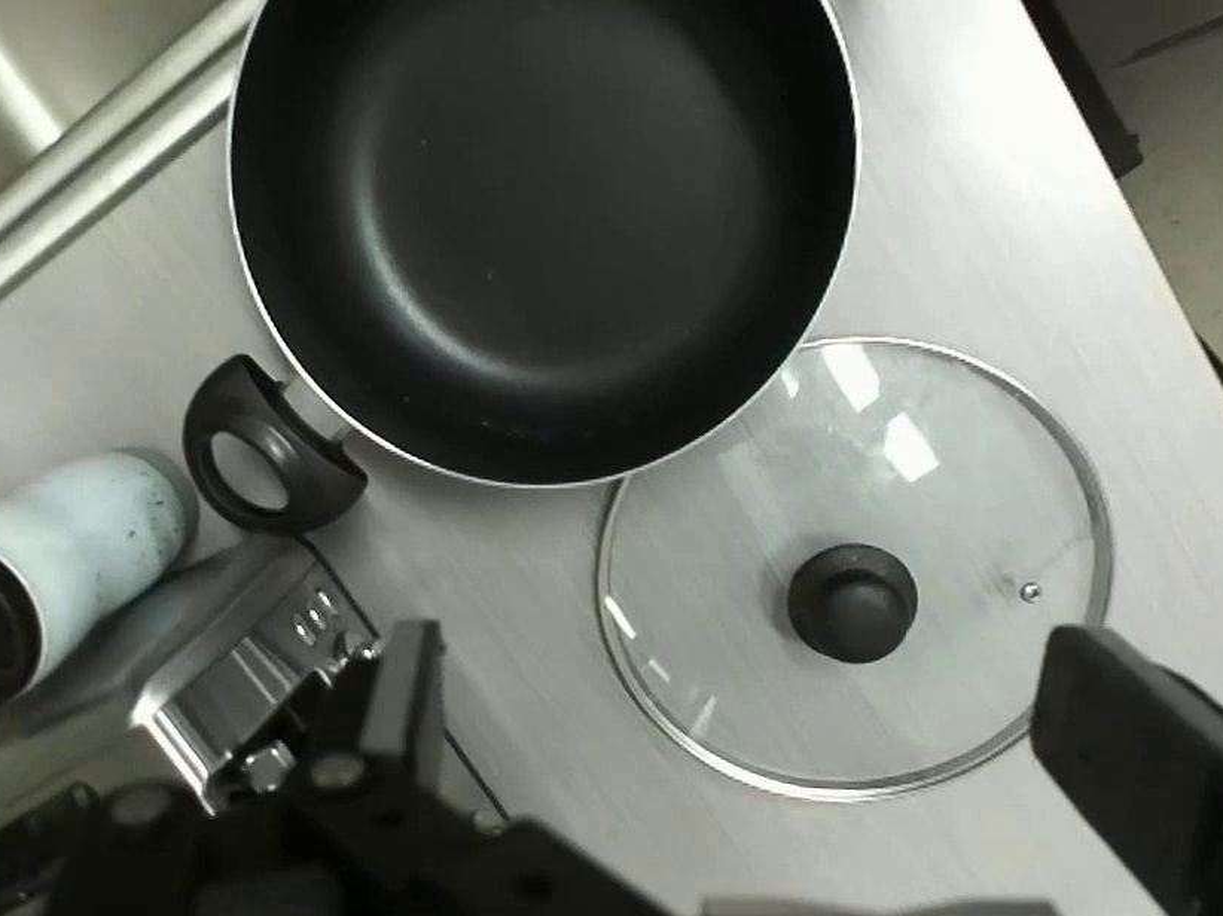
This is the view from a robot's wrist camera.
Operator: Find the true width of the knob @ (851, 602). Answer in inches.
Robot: 2.4in.
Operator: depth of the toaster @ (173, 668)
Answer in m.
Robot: 0.481m.
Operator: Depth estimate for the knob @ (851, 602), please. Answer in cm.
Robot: 51.8cm.
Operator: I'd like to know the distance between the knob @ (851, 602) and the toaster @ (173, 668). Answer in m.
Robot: 0.313m.
